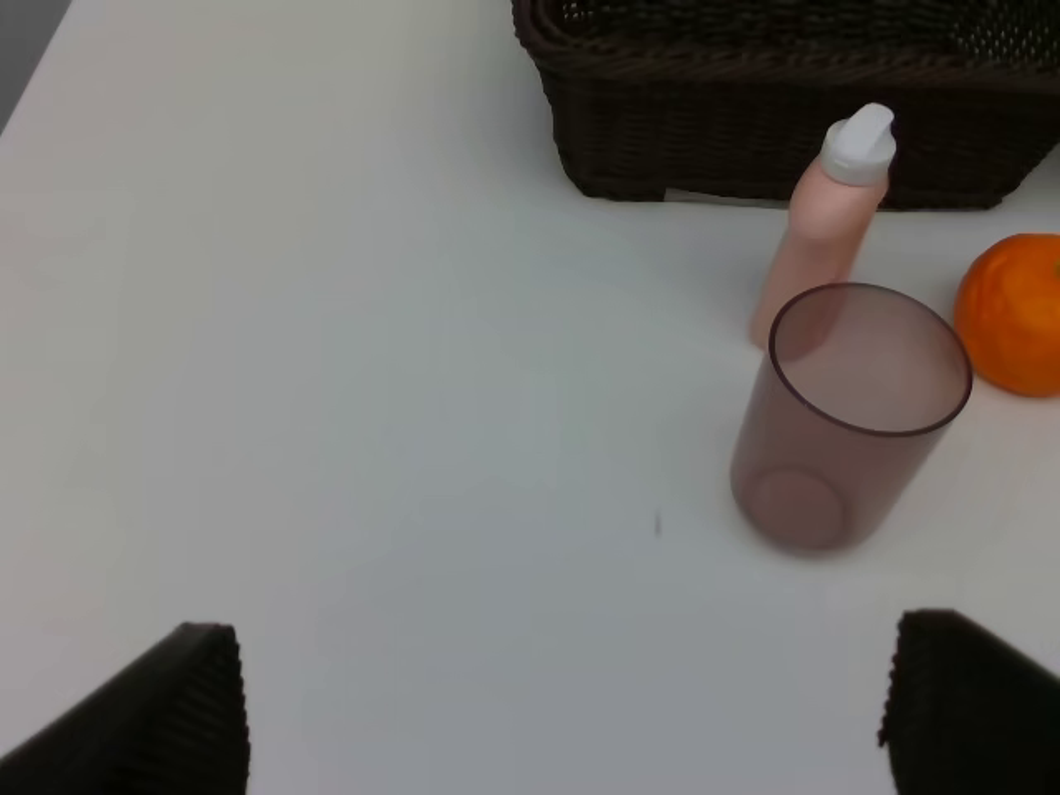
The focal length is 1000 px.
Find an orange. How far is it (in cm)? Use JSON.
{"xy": [1006, 313], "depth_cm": 43.5}
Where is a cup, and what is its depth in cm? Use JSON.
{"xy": [863, 385], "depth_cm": 38.0}
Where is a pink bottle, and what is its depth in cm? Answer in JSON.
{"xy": [837, 197], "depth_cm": 40.3}
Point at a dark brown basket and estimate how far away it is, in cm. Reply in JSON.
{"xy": [716, 98], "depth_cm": 45.9}
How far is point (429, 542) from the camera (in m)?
0.407
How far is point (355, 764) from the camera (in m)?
0.355
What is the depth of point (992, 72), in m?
0.438
